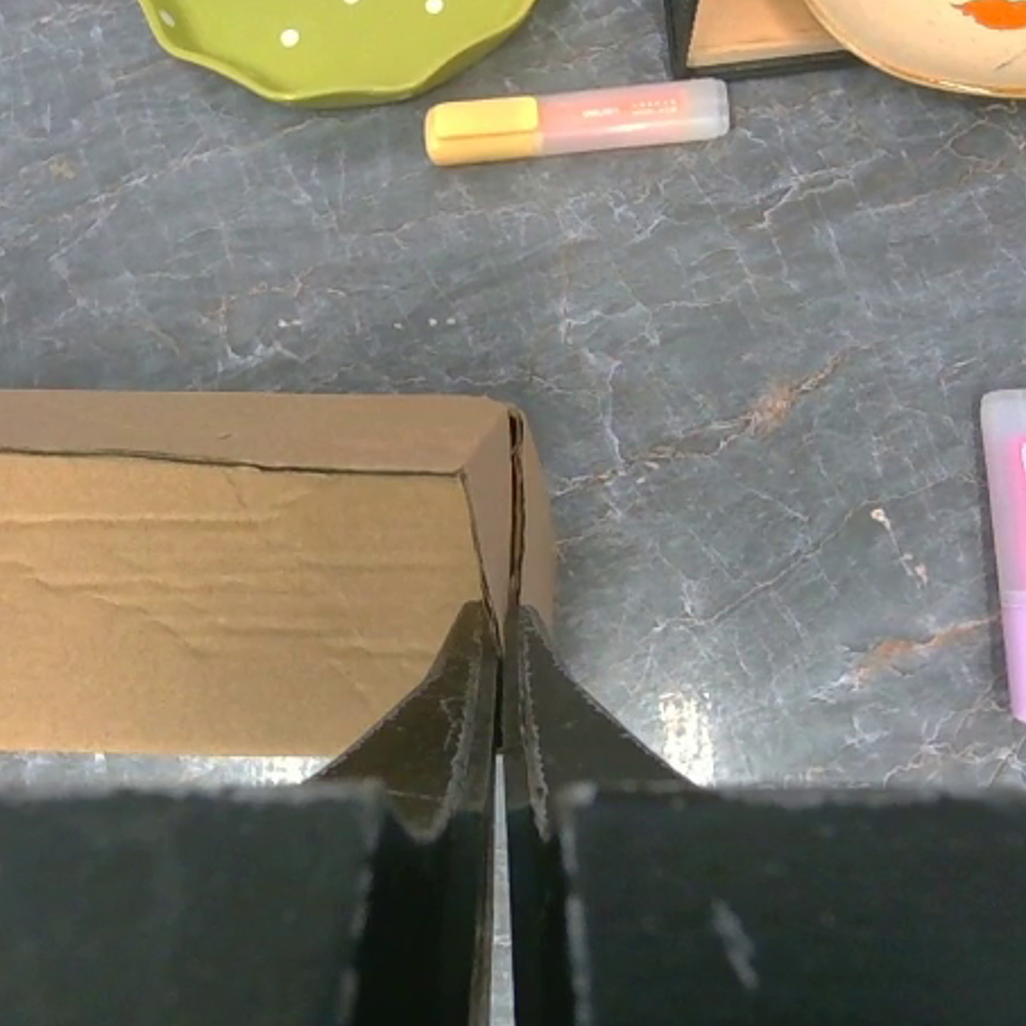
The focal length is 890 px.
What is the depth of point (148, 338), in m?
0.358
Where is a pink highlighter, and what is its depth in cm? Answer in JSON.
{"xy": [1024, 483], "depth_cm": 31.0}
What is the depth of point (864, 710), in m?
0.318
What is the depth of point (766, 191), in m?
0.346
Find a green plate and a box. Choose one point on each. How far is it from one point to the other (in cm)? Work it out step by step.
Green plate: at (309, 30), depth ~ 35.9 cm
Box: at (737, 14), depth ~ 34.1 cm
Gap in the image plane ~ 17.1 cm
Depth gap = 35.9 - 34.1 = 1.8 cm
Distance = sqrt(gap in the image plane**2 + depth gap**2) = sqrt(17.1**2 + 1.8**2) = 17.2 cm
